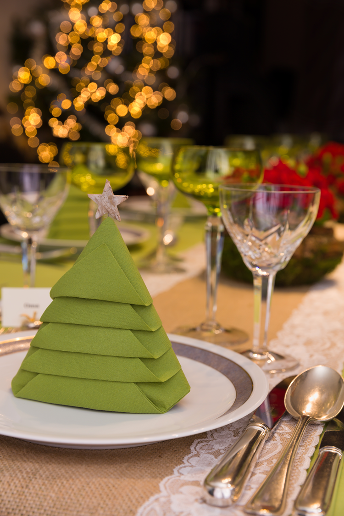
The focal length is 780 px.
Of the silver knife at [245, 451] and the wine glass stem at [213, 269], the more remote from the camera is the wine glass stem.
Of the silver star ornament at [108, 202] and point [302, 266], the one farther from the camera is point [302, 266].
The difference in camera distance, point [280, 177] minus point [279, 371], is 301 millimeters.
Going straight from the silver star ornament at [108, 202] to the silver knife at [245, 451] covers 207 millimeters.
Measured point to point, the wine glass stem at [213, 269] and point [280, 177] are 215 millimeters apart.
In this image, the depth of point [280, 207] is roughly 713 millimeters.
